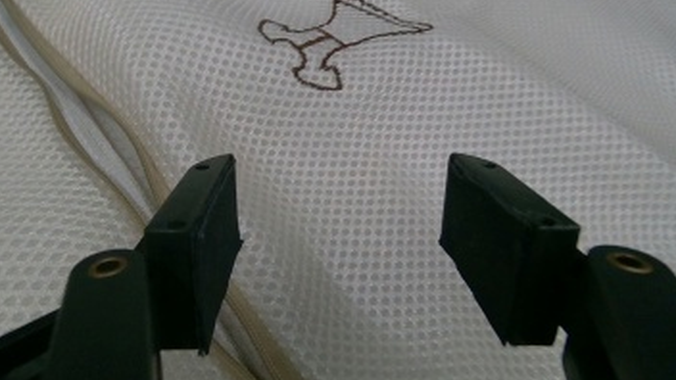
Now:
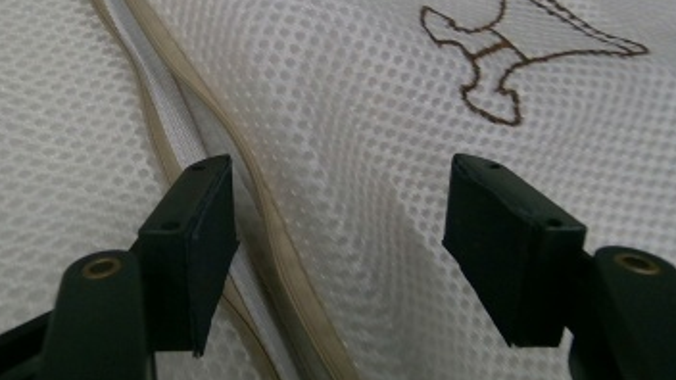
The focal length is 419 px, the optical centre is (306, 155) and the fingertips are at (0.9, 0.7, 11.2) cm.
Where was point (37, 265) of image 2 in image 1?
[8, 266]
